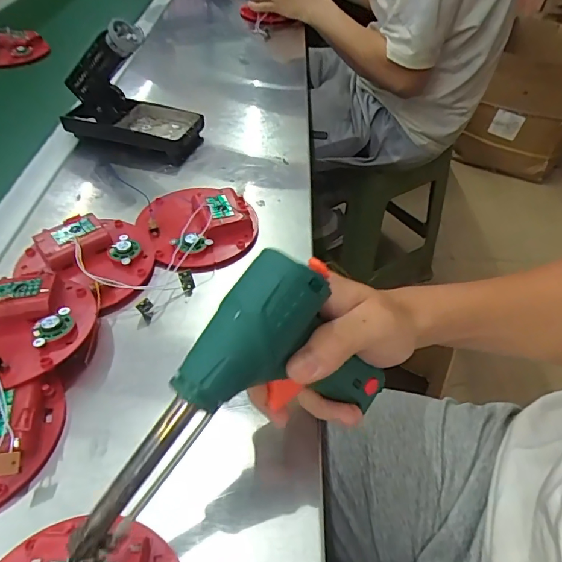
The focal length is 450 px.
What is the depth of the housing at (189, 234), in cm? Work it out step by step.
Edge pixels: (135, 225), (258, 225)
Real span ≈ 12.4 cm
Apparent span = 258 − 135 = 123 px
Depth = focal length × real span / apparent span = 450 × 12.4 / 123 = 45.4 cm
